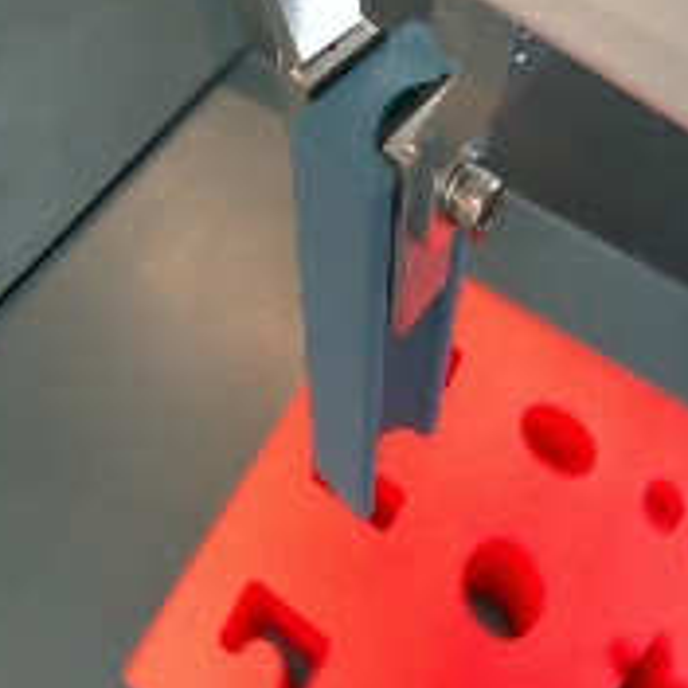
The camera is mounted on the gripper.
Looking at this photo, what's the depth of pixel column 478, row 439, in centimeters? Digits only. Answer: 30.0
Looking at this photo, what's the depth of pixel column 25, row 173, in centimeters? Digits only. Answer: 41.7
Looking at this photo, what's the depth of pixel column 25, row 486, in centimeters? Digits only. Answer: 34.1
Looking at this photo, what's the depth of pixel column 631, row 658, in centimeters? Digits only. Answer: 25.4
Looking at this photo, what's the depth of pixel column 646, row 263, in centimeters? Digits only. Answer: 42.0
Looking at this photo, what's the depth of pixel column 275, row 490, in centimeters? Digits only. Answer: 28.7
